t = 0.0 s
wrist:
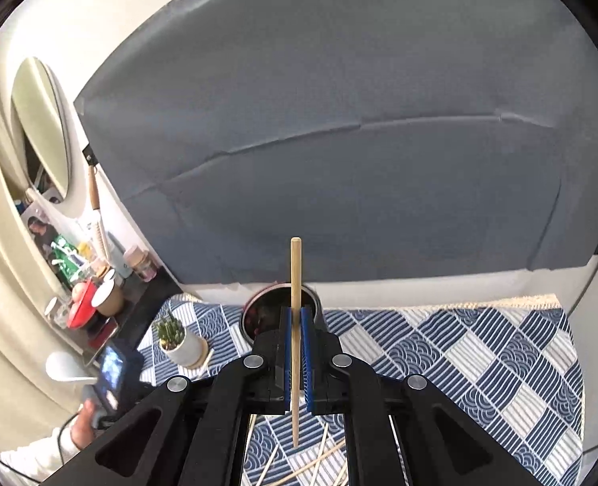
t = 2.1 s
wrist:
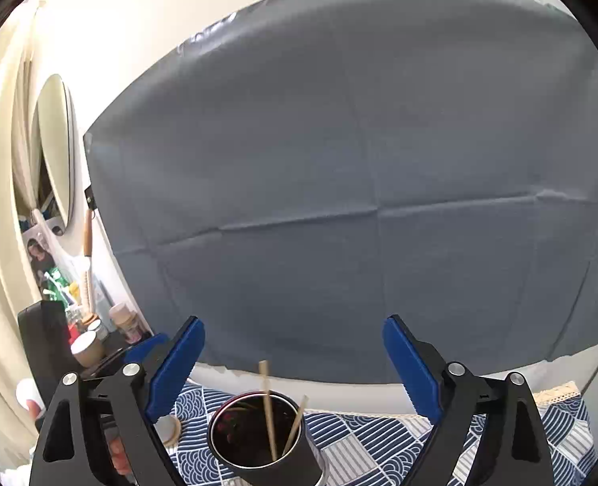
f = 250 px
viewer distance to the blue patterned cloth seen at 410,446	0.238 m
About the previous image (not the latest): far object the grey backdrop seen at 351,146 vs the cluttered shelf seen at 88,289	the cluttered shelf
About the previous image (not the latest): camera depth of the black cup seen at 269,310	0.341 m
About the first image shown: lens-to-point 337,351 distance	0.087 m
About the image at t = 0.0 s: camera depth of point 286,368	0.078 m
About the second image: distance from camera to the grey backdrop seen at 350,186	0.259 m
